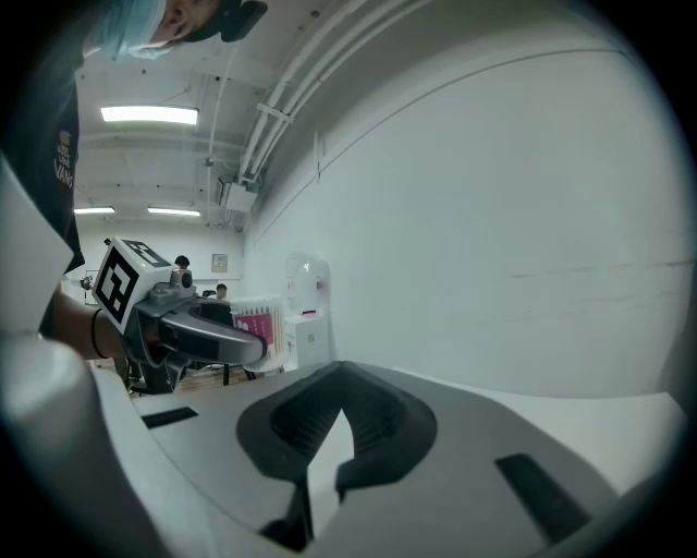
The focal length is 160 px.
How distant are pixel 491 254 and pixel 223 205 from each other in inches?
154.74

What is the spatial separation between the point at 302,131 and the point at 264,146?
1.961 ft

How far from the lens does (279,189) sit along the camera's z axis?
2106 mm

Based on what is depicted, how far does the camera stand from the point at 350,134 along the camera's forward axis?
1.033 m

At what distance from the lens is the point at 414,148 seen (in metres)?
0.686

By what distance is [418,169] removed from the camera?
0.685 meters

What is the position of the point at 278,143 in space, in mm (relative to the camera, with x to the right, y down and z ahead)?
(-1103, -2257, 2112)

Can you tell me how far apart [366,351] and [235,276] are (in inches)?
184.56

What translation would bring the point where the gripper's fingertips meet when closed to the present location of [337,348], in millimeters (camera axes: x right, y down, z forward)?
(-58, 437, 1056)

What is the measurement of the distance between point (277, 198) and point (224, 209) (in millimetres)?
2185

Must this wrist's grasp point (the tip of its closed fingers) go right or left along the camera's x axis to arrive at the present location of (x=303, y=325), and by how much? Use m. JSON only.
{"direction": "left", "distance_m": 0.281}

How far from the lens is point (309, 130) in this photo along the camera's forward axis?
1522 mm

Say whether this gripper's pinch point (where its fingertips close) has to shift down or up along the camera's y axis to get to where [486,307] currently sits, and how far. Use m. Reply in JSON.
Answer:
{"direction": "down", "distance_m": 0.046}

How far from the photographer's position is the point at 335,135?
1.182 meters

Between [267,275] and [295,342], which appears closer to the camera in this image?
[295,342]

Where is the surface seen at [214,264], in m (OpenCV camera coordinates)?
(-3.615, -0.475, 3.807)

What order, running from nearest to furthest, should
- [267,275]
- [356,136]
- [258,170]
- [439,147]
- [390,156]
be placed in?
[439,147], [390,156], [356,136], [258,170], [267,275]

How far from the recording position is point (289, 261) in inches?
47.01

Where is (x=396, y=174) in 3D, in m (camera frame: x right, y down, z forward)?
(0.275, -0.574, 0.776)

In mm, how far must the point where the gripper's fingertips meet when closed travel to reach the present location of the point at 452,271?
673

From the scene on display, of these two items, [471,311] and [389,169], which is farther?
[389,169]

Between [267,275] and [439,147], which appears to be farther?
[267,275]

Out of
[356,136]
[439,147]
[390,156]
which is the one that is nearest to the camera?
[439,147]

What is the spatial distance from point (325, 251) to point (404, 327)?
811 millimetres

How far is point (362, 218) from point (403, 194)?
0.295m

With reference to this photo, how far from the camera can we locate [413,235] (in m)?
0.733

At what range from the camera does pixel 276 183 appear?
88.14 inches
